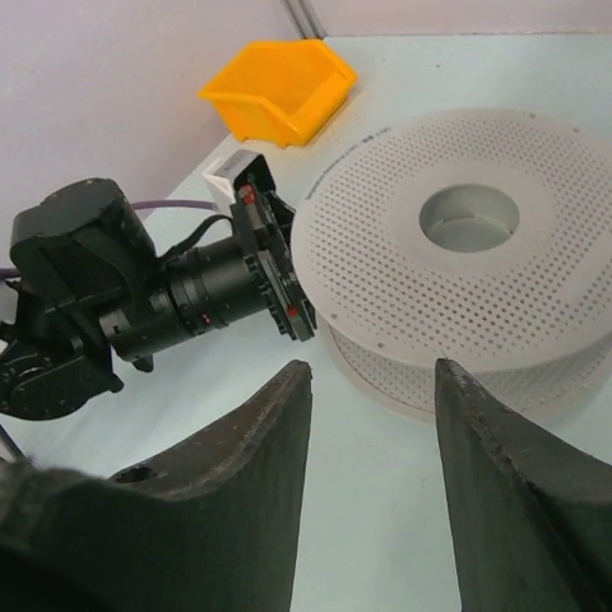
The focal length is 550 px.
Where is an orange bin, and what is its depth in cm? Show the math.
Location: (284, 75)
Edges: (234, 136), (325, 45)
Span in the image = √((325 - 234)² + (136 - 45)²) = 129 px
True span ≈ 17.4 cm
Distance = focal length × true span / span in the image = 550 × 17.4 / 129 = 74.2 cm
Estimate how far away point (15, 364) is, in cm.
32.7
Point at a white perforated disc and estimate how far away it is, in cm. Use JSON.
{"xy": [476, 235], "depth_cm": 31.9}
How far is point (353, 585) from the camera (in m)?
0.350
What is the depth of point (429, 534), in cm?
35.2
